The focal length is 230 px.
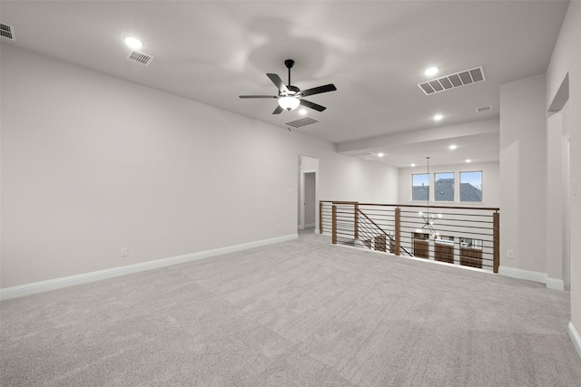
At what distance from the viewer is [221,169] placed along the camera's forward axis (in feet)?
15.7

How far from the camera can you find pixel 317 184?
7.28m

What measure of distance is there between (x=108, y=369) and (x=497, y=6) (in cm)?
441

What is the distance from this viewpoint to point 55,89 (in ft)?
9.84

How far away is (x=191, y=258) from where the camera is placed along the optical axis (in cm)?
424

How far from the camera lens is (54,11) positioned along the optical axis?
2.24 metres

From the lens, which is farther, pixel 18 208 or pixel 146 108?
pixel 146 108

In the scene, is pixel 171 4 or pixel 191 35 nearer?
pixel 171 4

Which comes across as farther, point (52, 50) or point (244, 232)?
point (244, 232)

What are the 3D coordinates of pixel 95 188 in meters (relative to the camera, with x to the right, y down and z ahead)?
(-2.79, -0.06, 3.30)

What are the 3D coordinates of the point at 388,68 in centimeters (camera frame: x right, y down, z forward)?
(137, -174, 320)

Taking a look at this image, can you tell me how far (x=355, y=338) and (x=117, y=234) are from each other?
356 cm

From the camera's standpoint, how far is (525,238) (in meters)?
3.35

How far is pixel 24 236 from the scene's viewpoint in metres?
2.79

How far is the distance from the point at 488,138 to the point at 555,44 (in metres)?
3.60

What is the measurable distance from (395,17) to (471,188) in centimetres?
1073

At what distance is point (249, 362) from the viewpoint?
5.59 ft

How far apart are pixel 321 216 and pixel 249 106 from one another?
396 cm

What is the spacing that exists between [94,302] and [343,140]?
6959mm

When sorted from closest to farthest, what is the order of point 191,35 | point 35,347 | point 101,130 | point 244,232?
point 35,347, point 191,35, point 101,130, point 244,232

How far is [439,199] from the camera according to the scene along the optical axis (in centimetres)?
1093

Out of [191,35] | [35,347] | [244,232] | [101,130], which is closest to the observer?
[35,347]

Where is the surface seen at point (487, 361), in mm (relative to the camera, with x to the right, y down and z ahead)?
(1458, 1240, 1702)
